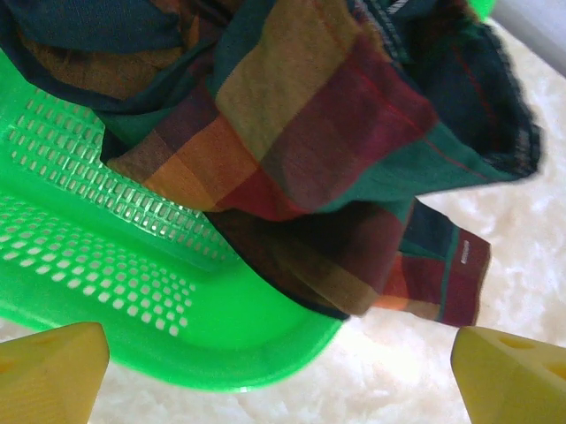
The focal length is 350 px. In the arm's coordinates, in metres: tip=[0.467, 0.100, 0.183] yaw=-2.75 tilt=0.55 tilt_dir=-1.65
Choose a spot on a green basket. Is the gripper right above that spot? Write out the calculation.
Green basket: at (105, 238)
Where the gripper would land: (219, 268)
Error right in the image: about -0.073 m
Error up in the image: about 0.023 m
Image right, in the arm's axes = (cos(yaw), sin(yaw)) = (cos(-2.75), sin(-2.75)) = (-0.924, -0.382)
Image up, in the arm's axes = (-sin(yaw), cos(yaw)) = (0.382, -0.924)
Move = error right * image right + error up * image up = -0.073 * (-0.924, -0.382) + 0.023 * (0.382, -0.924) = (0.076, 0.007) m
Target = tip + move = (0.467, 0.100) + (0.076, 0.007) = (0.543, 0.107) m
Length of the move = sqrt(0.076^2 + 0.007^2) = 0.076 m
Lined up (within 0.02 m)? 0.076 >= 0.02, so no
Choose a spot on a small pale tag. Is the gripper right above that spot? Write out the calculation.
Small pale tag: at (466, 254)
Where the gripper would land: (219, 268)
Error right in the image: about 0.209 m
Error up in the image: about 0.007 m
Image right, in the arm's axes = (cos(yaw), sin(yaw)) = (cos(-2.75), sin(-2.75)) = (-0.924, -0.382)
Image up, in the arm's axes = (-sin(yaw), cos(yaw)) = (0.382, -0.924)
Move = error right * image right + error up * image up = 0.209 * (-0.924, -0.382) + 0.007 * (0.382, -0.924) = (-0.190, -0.086) m
Target = tip + move = (0.467, 0.100) + (-0.190, -0.086) = (0.277, 0.014) m
Length of the move = sqrt((-0.190)^2 + (-0.086)^2) = 0.209 m
Lined up (within 0.02 m)? 0.209 >= 0.02, so no
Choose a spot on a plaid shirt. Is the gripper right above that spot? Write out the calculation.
Plaid shirt: at (309, 132)
Where the gripper would land: (219, 268)
Error right in the image: about 0.019 m
Error up in the image: about 0.065 m
Image right, in the arm's axes = (cos(yaw), sin(yaw)) = (cos(-2.75), sin(-2.75)) = (-0.924, -0.382)
Image up, in the arm's axes = (-sin(yaw), cos(yaw)) = (0.382, -0.924)
Move = error right * image right + error up * image up = 0.019 * (-0.924, -0.382) + 0.065 * (0.382, -0.924) = (0.007, -0.067) m
Target = tip + move = (0.467, 0.100) + (0.007, -0.067) = (0.474, 0.033) m
Length of the move = sqrt(0.007^2 + (-0.067)^2) = 0.067 m
Lined up (within 0.02 m)? 0.067 >= 0.02, so no
